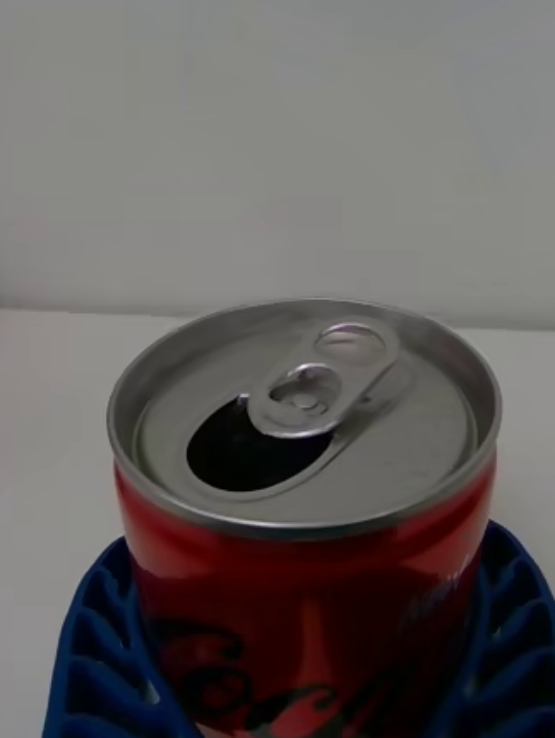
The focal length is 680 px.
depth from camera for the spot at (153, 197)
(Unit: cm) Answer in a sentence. The spot at (153, 197) appears at a camera distance of 27.8 cm.
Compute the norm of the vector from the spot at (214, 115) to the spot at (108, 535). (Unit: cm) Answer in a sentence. The 3D distance between the spot at (214, 115) and the spot at (108, 535) comes to 15.5 cm.
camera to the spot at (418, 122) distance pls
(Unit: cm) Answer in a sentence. The distance between the lens and the spot at (418, 122) is 24.3 cm.
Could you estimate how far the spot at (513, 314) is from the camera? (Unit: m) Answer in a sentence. In this image, the depth of the spot at (513, 314) is roughly 0.296 m.
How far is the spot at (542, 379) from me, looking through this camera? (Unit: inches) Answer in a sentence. The distance from the camera to the spot at (542, 379) is 10.5 in.
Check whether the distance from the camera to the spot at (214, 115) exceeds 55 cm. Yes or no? no
